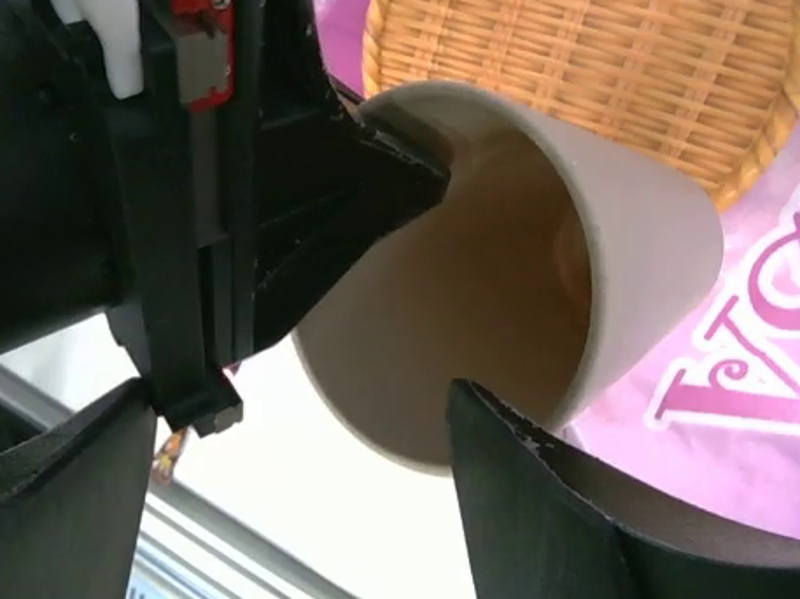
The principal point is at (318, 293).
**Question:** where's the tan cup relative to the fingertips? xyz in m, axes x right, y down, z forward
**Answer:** 0.066, -0.028, 0.081

